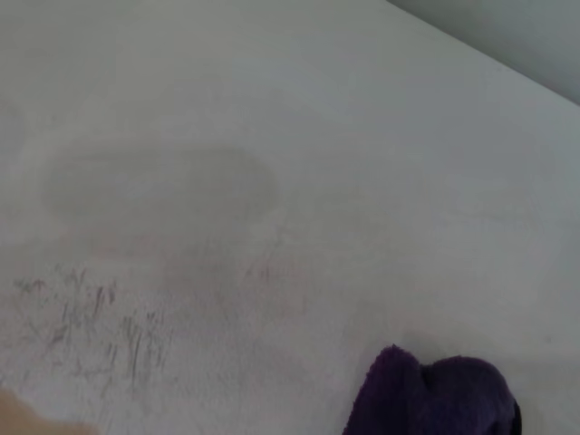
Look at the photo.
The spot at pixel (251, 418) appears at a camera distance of 234 mm.
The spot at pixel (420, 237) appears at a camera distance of 294 mm.
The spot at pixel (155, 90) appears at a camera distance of 312 mm.
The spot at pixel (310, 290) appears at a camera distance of 267 mm.
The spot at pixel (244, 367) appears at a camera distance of 244 mm.
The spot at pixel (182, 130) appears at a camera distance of 301 mm.
